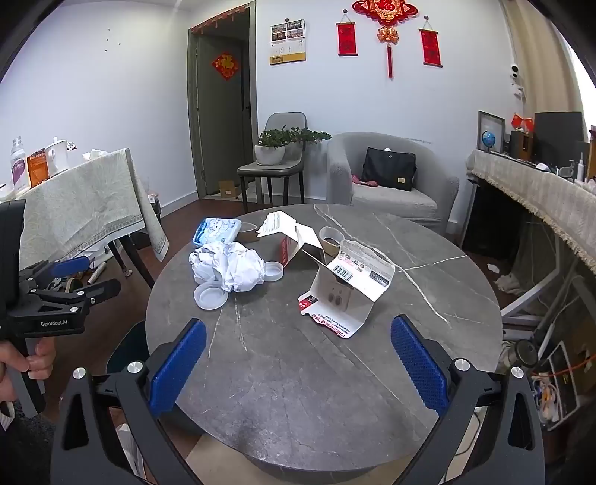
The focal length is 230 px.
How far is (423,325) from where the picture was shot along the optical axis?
0.202m

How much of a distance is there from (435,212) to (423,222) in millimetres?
88

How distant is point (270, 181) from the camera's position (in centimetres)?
186.0

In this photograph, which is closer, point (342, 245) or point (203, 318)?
point (203, 318)

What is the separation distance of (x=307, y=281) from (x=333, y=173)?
82.9cm

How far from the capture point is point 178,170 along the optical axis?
2.060 metres

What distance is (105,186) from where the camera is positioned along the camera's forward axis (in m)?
0.510

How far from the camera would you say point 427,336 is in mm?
189

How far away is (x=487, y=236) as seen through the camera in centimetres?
116.5

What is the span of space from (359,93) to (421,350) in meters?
1.755

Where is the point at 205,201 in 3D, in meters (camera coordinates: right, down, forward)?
(-0.985, -0.535, 2.287)

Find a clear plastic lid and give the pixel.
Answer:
(211, 296)

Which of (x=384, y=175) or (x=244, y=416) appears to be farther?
(x=384, y=175)

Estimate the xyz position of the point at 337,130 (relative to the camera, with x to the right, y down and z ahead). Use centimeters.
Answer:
(30.0, -90.2, 152.2)

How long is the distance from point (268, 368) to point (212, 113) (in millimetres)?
2712

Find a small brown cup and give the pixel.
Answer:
(330, 240)

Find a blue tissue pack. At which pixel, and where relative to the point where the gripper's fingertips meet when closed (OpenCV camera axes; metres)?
(217, 230), offset (-0.128, -0.069, 0.217)

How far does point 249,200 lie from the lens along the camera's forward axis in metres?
2.229

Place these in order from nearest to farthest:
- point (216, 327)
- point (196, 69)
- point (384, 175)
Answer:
point (216, 327) → point (384, 175) → point (196, 69)

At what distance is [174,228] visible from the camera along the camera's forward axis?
171.4cm

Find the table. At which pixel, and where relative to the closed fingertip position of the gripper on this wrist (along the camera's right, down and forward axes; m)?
[298, 392], offset (0.000, 0.073, 0.025)
